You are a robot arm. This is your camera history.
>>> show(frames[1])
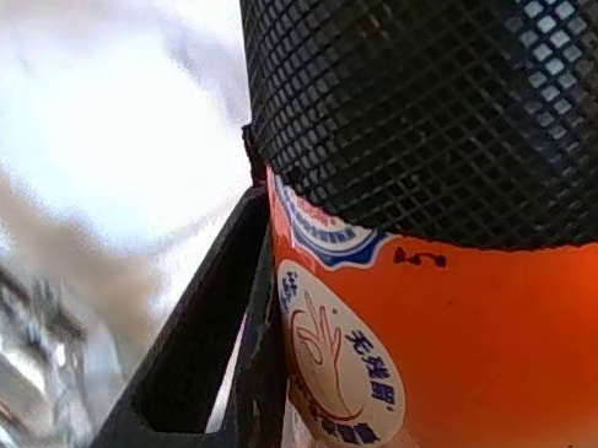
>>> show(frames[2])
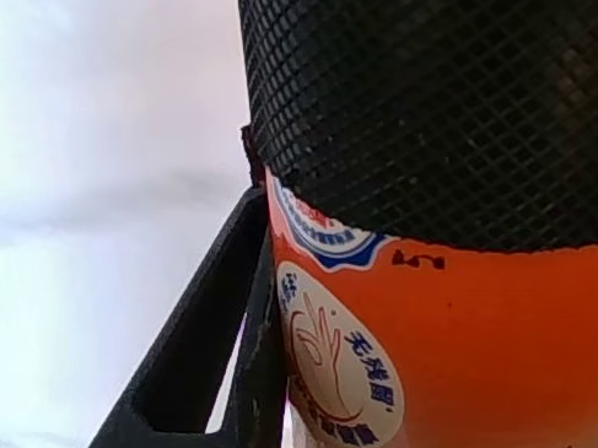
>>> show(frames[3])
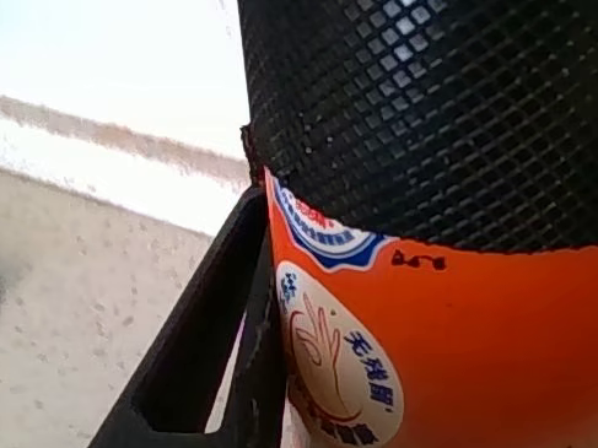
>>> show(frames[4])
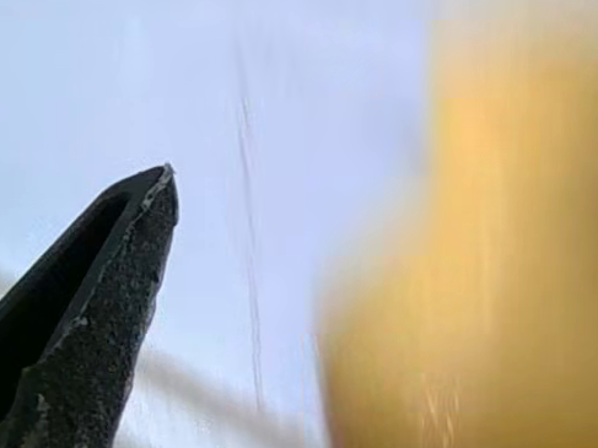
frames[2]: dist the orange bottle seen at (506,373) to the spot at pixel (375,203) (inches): 0.9
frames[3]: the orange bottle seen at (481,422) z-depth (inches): 3.4
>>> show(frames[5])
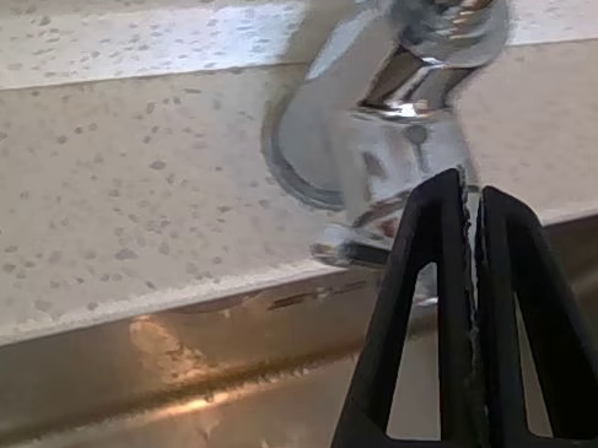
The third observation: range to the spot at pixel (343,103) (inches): 2.9
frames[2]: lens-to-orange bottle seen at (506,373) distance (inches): 3.3
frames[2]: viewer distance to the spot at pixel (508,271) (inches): 3.0
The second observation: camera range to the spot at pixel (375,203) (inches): 3.1
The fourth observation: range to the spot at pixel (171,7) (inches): 10.1
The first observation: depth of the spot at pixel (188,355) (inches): 3.9
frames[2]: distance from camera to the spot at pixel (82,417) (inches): 19.7
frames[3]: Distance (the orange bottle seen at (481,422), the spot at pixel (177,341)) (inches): 1.5
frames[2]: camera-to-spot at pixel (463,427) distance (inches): 3.5
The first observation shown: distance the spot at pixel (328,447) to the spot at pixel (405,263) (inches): 1.3
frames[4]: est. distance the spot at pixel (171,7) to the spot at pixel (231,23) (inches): 1.0
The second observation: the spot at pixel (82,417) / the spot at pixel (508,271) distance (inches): 18.3
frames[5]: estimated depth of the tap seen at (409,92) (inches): 9.8
